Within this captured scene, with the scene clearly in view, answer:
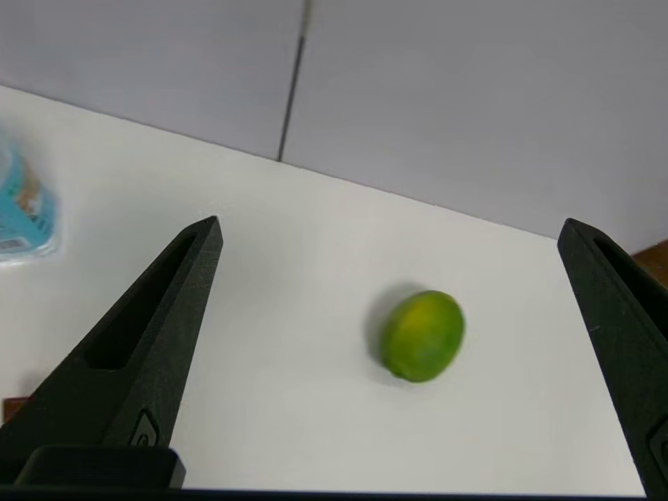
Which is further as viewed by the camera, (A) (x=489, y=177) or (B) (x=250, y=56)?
(A) (x=489, y=177)

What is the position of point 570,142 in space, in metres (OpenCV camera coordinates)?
(0.189, -0.086, 0.352)

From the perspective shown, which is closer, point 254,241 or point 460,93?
point 460,93

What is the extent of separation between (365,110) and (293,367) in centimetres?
22.3

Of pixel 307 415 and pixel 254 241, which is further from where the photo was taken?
pixel 254 241

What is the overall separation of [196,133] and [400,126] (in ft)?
0.66

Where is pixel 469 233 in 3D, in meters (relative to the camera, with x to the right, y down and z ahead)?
(0.146, -0.018, 0.482)

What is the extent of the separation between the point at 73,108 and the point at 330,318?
1.037 feet

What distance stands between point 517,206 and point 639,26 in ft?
0.71

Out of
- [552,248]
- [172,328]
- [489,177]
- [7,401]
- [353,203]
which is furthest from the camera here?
[552,248]

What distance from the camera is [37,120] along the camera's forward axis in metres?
0.42

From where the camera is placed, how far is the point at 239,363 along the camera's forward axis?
0.38m

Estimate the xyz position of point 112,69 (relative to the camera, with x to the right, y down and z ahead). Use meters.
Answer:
(-0.183, -0.150, 0.378)

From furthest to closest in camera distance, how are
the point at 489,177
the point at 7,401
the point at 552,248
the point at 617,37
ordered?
1. the point at 552,248
2. the point at 489,177
3. the point at 7,401
4. the point at 617,37

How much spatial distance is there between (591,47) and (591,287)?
0.24m

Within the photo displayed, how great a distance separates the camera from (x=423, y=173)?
0.43 m

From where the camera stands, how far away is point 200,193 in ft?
1.42

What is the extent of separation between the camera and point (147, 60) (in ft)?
1.18

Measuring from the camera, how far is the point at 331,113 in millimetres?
376

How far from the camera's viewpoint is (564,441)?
0.41 meters

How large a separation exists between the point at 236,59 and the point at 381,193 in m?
0.20

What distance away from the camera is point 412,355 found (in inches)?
14.12

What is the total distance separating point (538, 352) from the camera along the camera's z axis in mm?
445
